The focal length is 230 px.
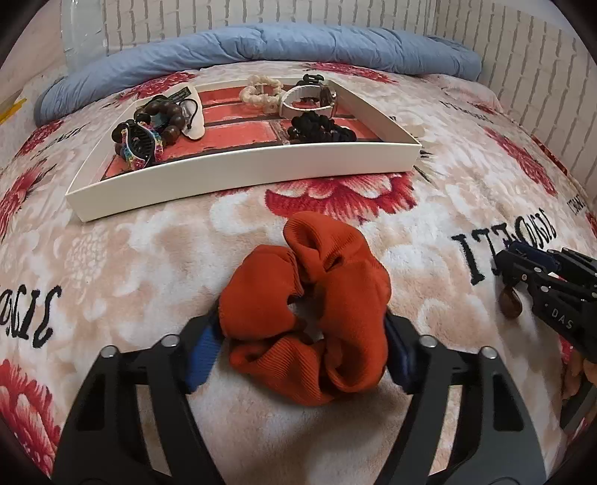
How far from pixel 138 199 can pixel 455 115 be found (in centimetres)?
63.6

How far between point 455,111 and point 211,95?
0.584 m

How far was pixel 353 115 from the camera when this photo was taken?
11.54 inches

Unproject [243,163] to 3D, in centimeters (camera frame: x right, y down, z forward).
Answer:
(-4.0, -5.3, 15.7)

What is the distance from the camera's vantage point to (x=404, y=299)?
4.97 inches

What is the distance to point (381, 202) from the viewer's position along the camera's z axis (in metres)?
0.182

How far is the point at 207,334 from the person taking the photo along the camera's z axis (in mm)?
81

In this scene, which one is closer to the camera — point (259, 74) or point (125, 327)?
point (125, 327)

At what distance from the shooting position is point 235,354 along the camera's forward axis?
9.0 centimetres

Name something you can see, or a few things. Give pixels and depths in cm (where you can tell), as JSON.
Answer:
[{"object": "brown bead bracelet", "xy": [165, 119]}, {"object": "white tray", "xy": [243, 170], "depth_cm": 16.2}, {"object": "white watch band", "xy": [308, 99]}, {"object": "orange scrunchie", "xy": [309, 309]}, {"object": "black scrunchie", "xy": [321, 128], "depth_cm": 22.2}, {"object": "cream bracelet", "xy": [259, 91]}]

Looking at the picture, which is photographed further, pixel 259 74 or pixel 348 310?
pixel 259 74

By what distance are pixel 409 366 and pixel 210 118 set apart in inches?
12.57

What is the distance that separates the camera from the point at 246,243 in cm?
14.7

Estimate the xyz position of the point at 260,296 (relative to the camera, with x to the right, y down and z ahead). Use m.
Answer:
(-0.014, 0.022, 0.085)

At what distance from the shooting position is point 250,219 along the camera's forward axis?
16.0 centimetres

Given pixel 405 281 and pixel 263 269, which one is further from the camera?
pixel 405 281

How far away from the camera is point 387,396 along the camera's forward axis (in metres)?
0.088

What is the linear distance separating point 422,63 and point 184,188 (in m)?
0.986
